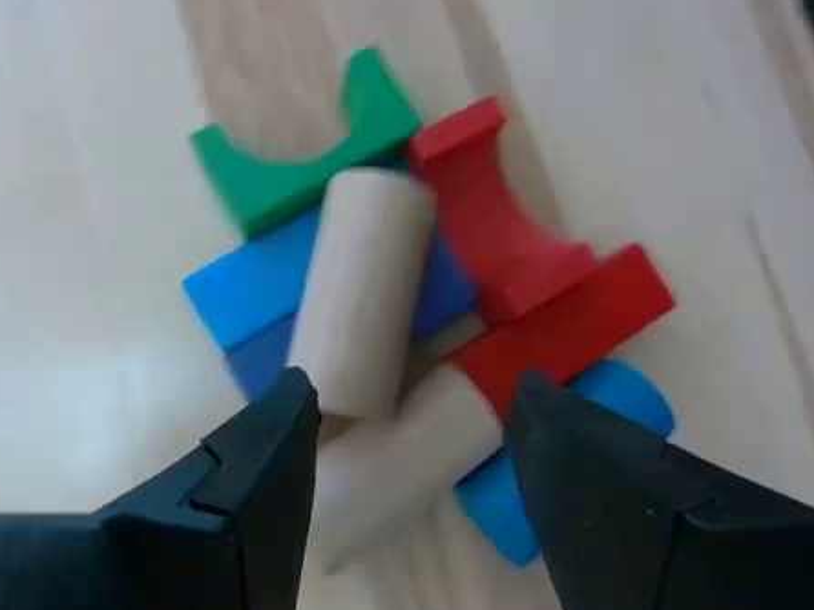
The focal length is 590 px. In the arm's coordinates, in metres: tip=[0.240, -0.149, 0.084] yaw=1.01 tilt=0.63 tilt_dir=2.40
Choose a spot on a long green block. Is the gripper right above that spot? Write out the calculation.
Long green block: at (267, 189)
Spot straight below the gripper: (380, 412)
Gap right in the image ≈ -0.029 m
Gap up in the image ≈ 0.060 m
Image right, in the arm's axes = (cos(yaw), sin(yaw)) = (cos(1.01), sin(1.01)) = (0.532, 0.847)
Image up, in the arm's axes = (-sin(yaw), cos(yaw)) = (-0.847, 0.532)
Move = gap right × image right + gap up × image up = -0.029 × (0.532, 0.847) + 0.060 × (-0.847, 0.532) = (-0.066, 0.007) m
Goal = tip + move = (0.240, -0.149) + (-0.066, 0.007) = (0.174, -0.142) m
Length of the move = √((-0.066)² + 0.007²) = 0.066 m
Lined up (within 0.02 m)? 0.066 ≥ 0.02, so no
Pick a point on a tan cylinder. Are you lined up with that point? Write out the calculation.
Tan cylinder: at (353, 329)
Spot straight below the gripper: (380, 412)
Gap right in the image ≈ -0.006 m
Gap up in the image ≈ 0.020 m
Image right, in the arm's axes = (cos(yaw), sin(yaw)) = (cos(1.01), sin(1.01)) = (0.532, 0.847)
Image up, in the arm's axes = (-sin(yaw), cos(yaw)) = (-0.847, 0.532)
Move = gap right × image right + gap up × image up = -0.006 × (0.532, 0.847) + 0.020 × (-0.847, 0.532) = (-0.020, 0.006) m
Goal = tip + move = (0.240, -0.149) + (-0.020, 0.006) = (0.220, -0.143) m
Length of the move = √((-0.020)² + 0.006²) = 0.021 m
Lined up (within 0.02 m)? 0.021 ≥ 0.02, so no
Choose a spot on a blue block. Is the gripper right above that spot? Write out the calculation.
Blue block: at (612, 382)
Spot straight below the gripper: (380, 412)
Gap right in the image ≈ 0.070 m
Gap up in the image ≈ 0.009 m
Image right, in the arm's axes = (cos(yaw), sin(yaw)) = (cos(1.01), sin(1.01)) = (0.532, 0.847)
Image up, in the arm's axes = (-sin(yaw), cos(yaw)) = (-0.847, 0.532)
Move = gap right × image right + gap up × image up = 0.070 × (0.532, 0.847) + 0.009 × (-0.847, 0.532) = (0.030, 0.064) m
Goal = tip + move = (0.240, -0.149) + (0.030, 0.064) = (0.270, -0.085) m
Length of the move = √(0.030² + 0.064²) = 0.071 m
Lined up (within 0.02 m)? 0.071 ≥ 0.02, so no
